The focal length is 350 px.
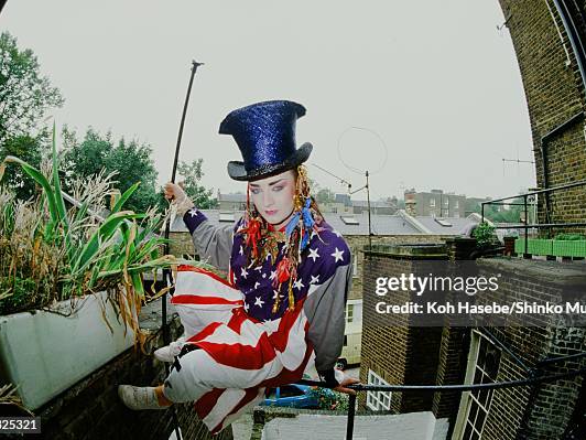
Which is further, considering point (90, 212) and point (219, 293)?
point (219, 293)

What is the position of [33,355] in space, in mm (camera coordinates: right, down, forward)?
(-669, 349, 931)

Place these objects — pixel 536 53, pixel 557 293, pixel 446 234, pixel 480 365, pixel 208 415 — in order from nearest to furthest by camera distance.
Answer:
pixel 208 415 → pixel 557 293 → pixel 480 365 → pixel 536 53 → pixel 446 234

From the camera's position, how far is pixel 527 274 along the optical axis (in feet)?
12.0

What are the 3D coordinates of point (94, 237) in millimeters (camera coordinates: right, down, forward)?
(-634, 56, 1148)

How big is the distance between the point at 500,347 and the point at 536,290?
81 cm

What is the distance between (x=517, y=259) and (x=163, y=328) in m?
4.48

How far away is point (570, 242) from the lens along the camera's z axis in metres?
4.50

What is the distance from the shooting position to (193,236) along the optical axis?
1719 mm

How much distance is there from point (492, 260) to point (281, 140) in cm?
412

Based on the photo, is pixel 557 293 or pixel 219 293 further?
pixel 557 293

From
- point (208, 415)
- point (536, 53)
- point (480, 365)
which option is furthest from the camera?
point (536, 53)

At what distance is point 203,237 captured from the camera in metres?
1.71

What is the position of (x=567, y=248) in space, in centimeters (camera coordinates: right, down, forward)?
(361, 38, 457)

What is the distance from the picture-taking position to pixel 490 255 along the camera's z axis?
18.3 ft

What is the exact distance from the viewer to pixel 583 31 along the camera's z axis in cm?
155

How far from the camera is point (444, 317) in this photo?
6.00m

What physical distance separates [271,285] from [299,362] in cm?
33

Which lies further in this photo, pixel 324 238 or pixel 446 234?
pixel 446 234

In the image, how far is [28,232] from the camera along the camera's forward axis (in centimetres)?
102

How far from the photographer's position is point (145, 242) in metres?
1.33

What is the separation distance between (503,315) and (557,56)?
15.1 feet

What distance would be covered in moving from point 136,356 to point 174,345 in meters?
0.19
